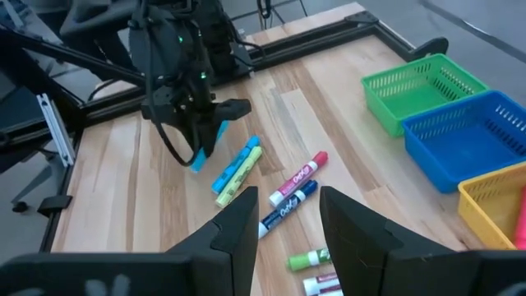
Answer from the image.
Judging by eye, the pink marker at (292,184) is 400 mm from the camera.
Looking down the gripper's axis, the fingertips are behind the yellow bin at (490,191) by 196 mm.
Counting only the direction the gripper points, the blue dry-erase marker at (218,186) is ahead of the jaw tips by 282 mm.
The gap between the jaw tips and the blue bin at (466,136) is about 429 mm.
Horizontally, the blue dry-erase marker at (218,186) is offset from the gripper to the left.
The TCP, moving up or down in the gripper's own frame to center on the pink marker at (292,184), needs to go 135 mm down.
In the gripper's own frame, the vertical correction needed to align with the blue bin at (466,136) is 69 mm down.
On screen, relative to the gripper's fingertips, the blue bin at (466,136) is higher.
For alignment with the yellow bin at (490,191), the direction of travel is right.
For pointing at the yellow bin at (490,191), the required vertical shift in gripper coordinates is down.
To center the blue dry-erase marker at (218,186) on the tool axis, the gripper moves 84 mm to the left and 149 mm down.
